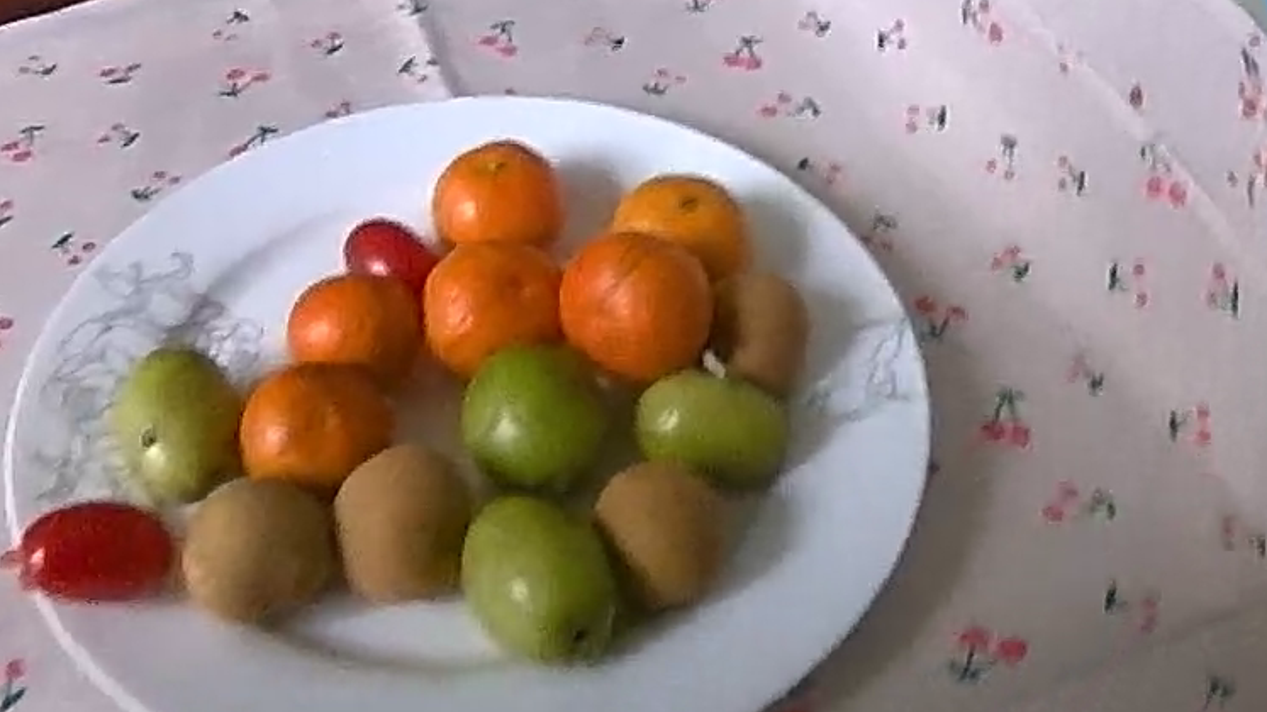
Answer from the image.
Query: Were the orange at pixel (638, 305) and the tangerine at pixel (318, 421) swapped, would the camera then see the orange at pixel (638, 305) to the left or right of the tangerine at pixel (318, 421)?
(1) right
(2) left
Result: (2) left
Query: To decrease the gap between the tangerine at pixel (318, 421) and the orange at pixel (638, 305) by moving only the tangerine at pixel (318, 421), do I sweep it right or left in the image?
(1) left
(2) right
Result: (2) right
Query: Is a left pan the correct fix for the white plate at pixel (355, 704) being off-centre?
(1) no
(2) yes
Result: (2) yes
